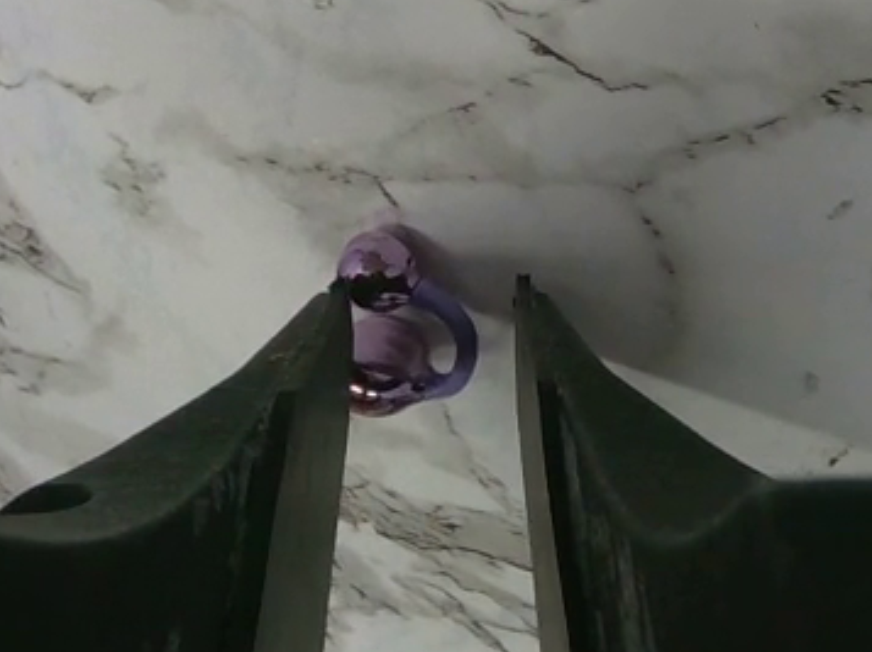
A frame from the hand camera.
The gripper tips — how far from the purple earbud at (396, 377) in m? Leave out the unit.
0.013

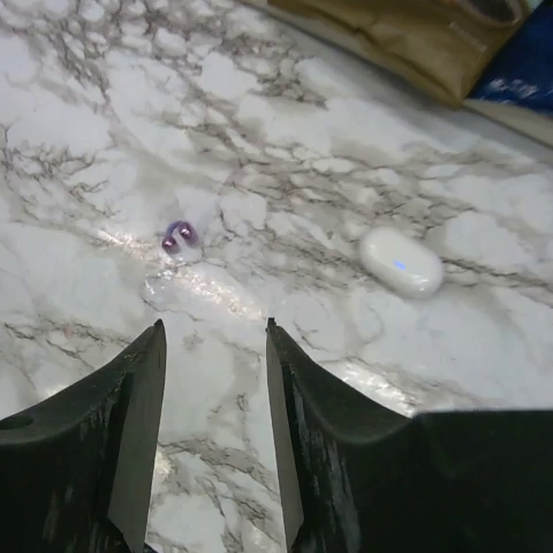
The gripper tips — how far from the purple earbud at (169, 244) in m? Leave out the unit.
0.236

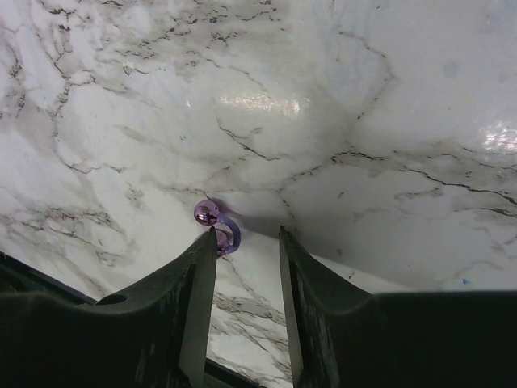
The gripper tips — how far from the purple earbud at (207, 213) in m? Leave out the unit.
0.026

